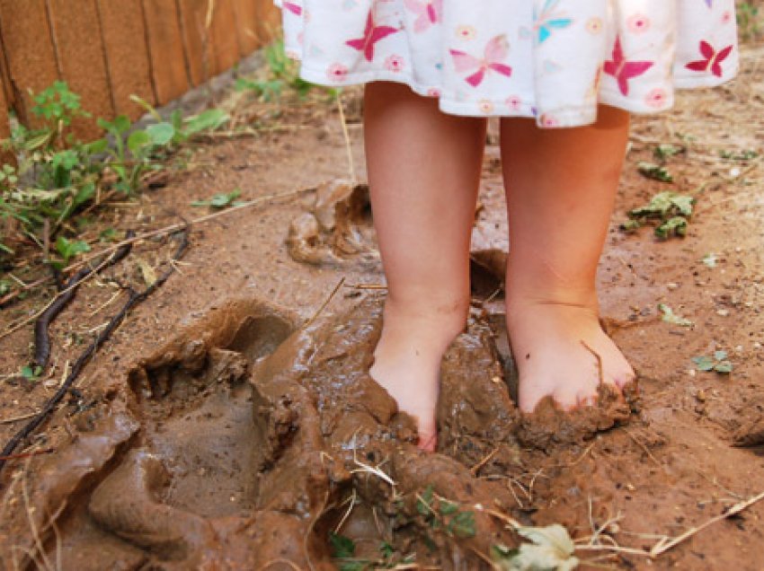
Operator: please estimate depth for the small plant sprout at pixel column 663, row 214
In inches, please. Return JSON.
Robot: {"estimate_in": 38.5}
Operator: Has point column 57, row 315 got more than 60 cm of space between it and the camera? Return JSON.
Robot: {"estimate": true}
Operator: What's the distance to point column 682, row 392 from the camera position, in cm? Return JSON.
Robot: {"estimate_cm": 77.6}
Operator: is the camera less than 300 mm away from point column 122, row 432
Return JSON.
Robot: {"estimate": false}
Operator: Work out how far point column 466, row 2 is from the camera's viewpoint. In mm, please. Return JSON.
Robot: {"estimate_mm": 674}
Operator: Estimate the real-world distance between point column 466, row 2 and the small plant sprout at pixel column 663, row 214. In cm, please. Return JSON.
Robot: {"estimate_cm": 36.6}
